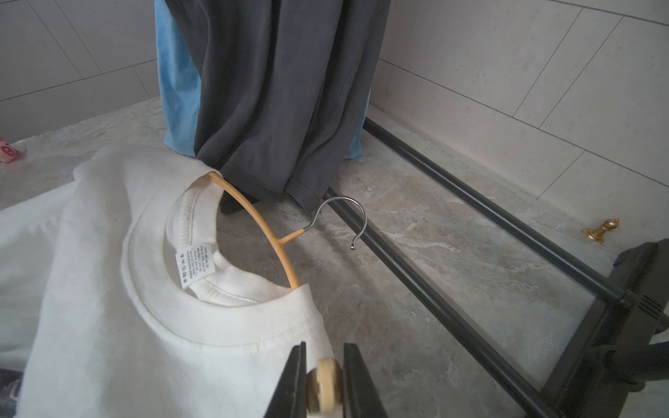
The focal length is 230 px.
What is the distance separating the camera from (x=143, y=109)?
0.525 meters

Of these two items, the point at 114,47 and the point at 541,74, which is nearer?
the point at 541,74

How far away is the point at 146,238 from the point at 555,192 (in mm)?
519

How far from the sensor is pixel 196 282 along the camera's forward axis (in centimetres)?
17.4

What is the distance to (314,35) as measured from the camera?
0.246 meters

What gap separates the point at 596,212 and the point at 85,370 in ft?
1.805

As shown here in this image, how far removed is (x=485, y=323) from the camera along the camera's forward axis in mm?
260

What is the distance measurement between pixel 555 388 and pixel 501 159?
301mm

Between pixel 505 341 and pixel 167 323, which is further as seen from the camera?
pixel 505 341

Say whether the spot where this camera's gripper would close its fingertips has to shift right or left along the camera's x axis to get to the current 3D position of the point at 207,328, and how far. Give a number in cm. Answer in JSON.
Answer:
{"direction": "left", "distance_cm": 7.8}

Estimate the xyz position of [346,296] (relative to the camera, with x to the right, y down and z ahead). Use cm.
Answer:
(2.6, 8.3, 27.9)

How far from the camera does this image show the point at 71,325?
0.468 feet

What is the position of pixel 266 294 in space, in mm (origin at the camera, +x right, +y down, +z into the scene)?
(-44, 51, 176)

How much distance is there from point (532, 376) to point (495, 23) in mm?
394

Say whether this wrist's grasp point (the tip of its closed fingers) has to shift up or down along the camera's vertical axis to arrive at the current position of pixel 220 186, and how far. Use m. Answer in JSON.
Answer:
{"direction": "up", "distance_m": 0.083}

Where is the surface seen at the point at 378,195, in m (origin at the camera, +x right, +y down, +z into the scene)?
(0.086, -0.038, 0.373)

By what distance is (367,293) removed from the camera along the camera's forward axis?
11.06 inches

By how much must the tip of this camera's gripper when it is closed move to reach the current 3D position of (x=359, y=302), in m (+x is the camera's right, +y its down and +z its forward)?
(0.040, 0.038, 0.179)

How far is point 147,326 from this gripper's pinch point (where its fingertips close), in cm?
13.3

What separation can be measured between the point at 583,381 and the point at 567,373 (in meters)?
0.014

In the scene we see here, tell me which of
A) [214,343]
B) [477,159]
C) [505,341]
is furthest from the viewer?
[477,159]

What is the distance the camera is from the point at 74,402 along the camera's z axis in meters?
0.119

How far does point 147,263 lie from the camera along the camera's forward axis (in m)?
0.181

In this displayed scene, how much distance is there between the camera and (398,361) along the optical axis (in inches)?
9.41

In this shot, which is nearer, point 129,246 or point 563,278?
point 129,246

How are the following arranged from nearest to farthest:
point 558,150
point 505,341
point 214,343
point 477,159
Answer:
point 214,343 → point 505,341 → point 558,150 → point 477,159

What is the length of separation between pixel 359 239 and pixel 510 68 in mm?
298
